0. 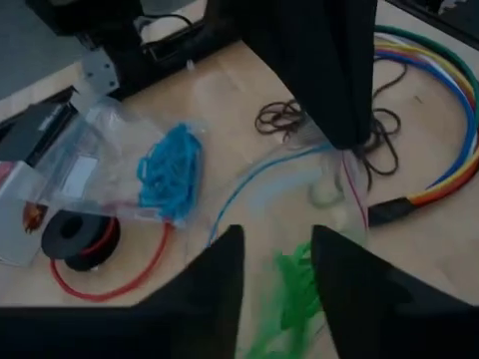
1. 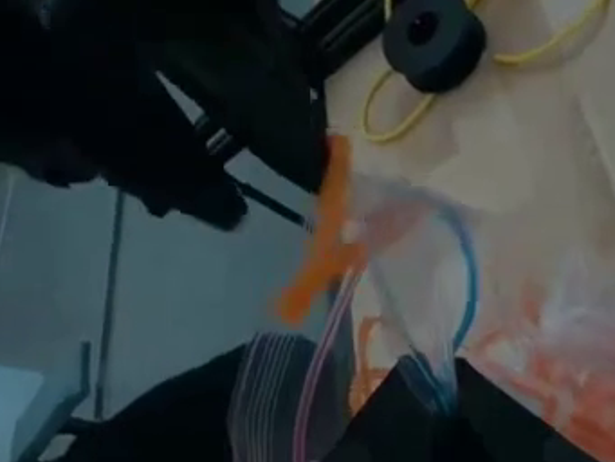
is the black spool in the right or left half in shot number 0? left
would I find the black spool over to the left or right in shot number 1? right
